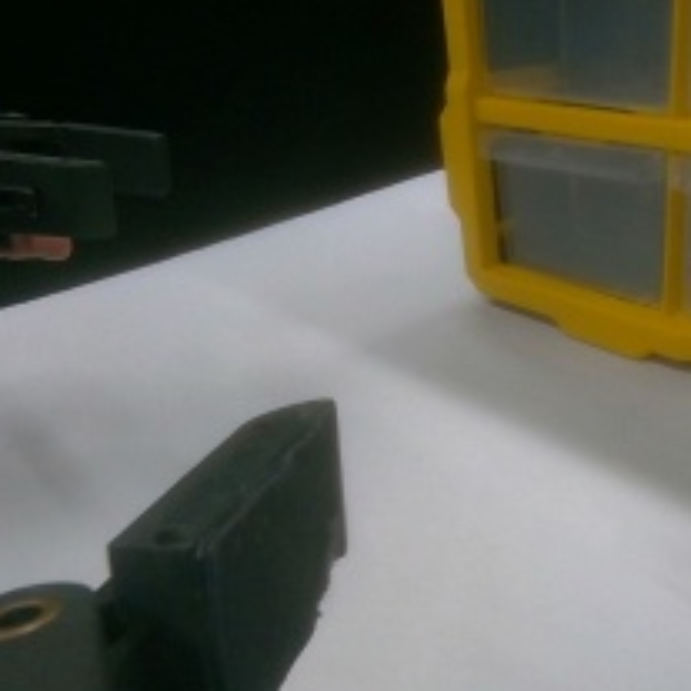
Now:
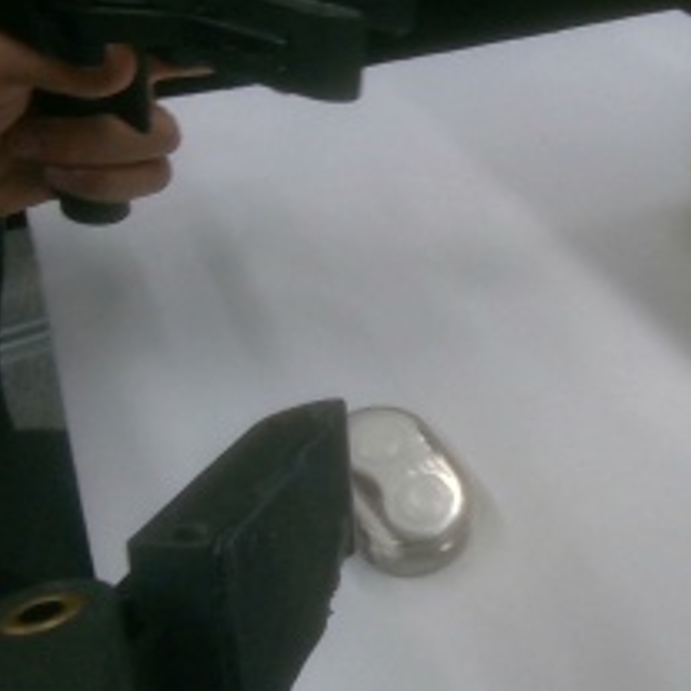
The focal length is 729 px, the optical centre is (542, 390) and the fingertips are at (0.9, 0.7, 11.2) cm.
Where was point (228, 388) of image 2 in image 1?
[42, 541]
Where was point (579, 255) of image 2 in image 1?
[379, 360]
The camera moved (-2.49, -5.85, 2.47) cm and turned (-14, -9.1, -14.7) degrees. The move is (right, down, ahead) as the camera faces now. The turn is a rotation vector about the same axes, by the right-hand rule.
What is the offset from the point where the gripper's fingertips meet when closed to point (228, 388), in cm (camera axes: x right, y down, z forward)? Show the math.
Same point in image 1: (42, 541)
Lens distortion: small
Without the rotation = (42, 541) rotated by (14, 9.1, 14.7) degrees = (198, 251)
Parallax in y = 251 - 388 = -137 px
Pixels from centre = 251 - 390 = -139 px
Depth = (focal length * move down - pixels from centre * move ahead) / parallax = (729 * (-5.85) - (-139) * 2.47) / (-137) = (-4264.65 - (-343.33)) / (-137) = -3921.32 / (-137) = 28.6 cm
Right of the camera = (x - centre x) * depth / focal length = (228 - 542) * 28.6 / 729 = -12.3 cm
Down from the camera = (y - centre y) * depth / focal length = (388 - 390) * 28.6 / 729 = -0.1 cm
From the fingertips = (right, down, depth) - fingertips = (-12.3, -0.1, 28.6) - (0.9, 0.7, 11.2) = (-13.2, -0.8, 17.4) cm
Between the fingers? no
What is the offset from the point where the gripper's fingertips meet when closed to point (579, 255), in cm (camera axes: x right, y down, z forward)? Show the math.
Same point in image 1: (379, 360)
Lens distortion: small
Without the rotation = (379, 360) rotated by (14, 9.1, 14.7) degrees = (528, 153)
Parallax in y = 153 - 255 = -102 px
Pixels from centre = 153 - 390 = -237 px
Depth = (focal length * move down - pixels from centre * move ahead) / parallax = (729 * (-5.85) - (-237) * 2.47) / (-102) = (-4264.65 - (-585.39)) / (-102) = -3679.26 / (-102) = 36.1 cm
Right of the camera = (x - centre x) * depth / focal length = (579 - 542) * 36.1 / 729 = 1.8 cm
Down from the camera = (y - centre y) * depth / focal length = (255 - 390) * 36.1 / 729 = -6.7 cm
From the fingertips = (right, down, depth) - fingertips = (1.8, -6.7, 36.1) - (0.9, 0.7, 11.2) = (0.9, -7.4, 24.9) cm
Between the fingers? no
